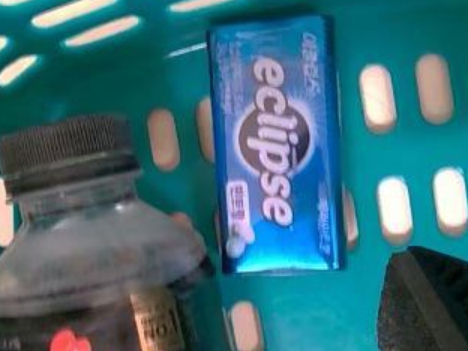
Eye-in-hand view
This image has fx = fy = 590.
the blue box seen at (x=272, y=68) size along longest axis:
7.6 centimetres.
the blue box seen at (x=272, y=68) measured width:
3.8 centimetres.
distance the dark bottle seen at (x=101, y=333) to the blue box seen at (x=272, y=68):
9.2 centimetres.
